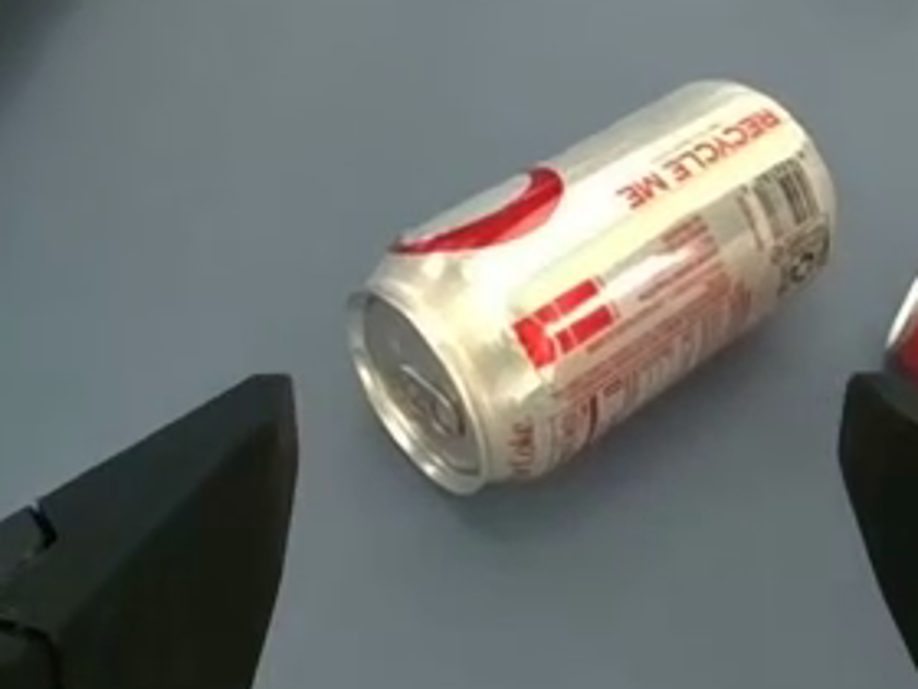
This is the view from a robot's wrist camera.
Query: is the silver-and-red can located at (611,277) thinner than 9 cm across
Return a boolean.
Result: true
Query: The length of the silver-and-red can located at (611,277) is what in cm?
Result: 12.7 cm
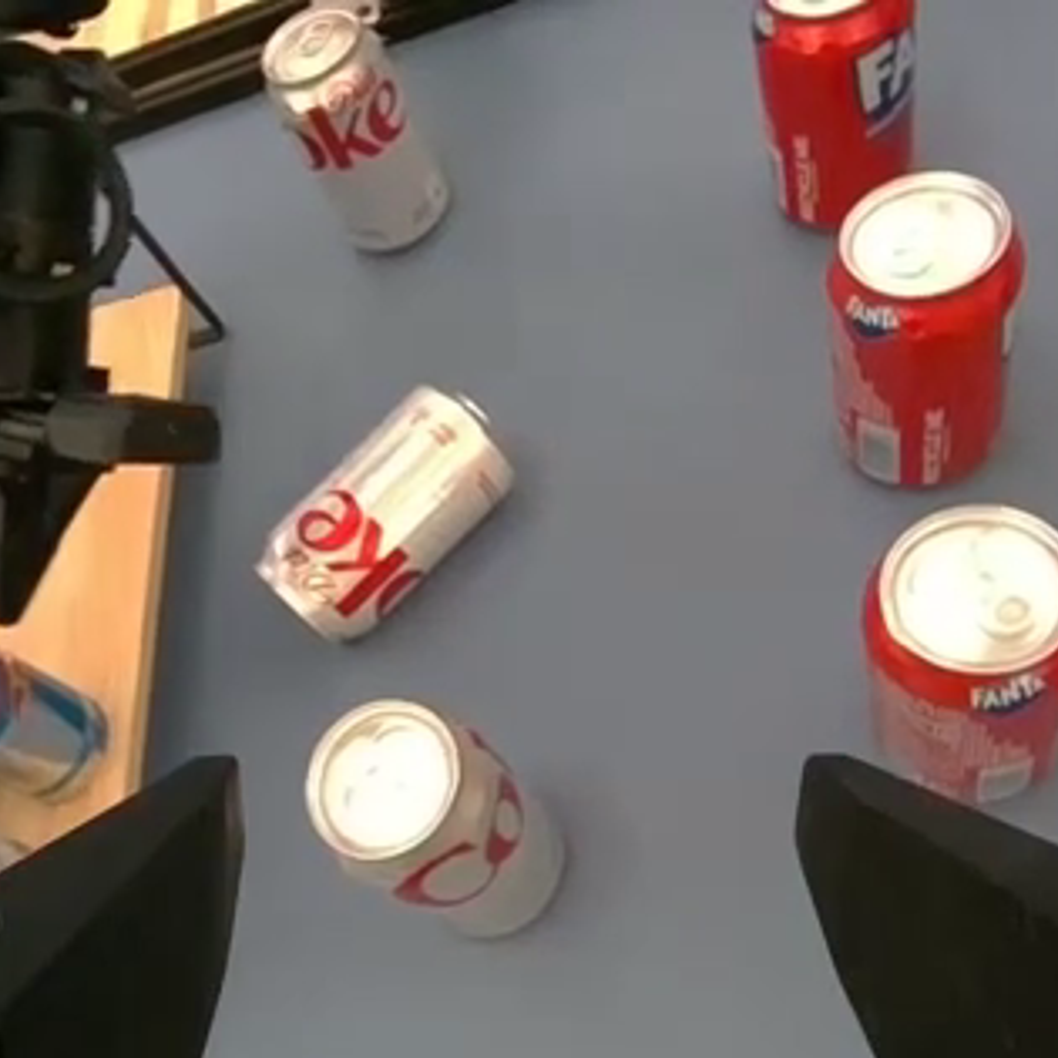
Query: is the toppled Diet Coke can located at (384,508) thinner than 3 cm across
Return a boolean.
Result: false
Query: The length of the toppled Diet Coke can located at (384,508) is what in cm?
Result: 12.3 cm
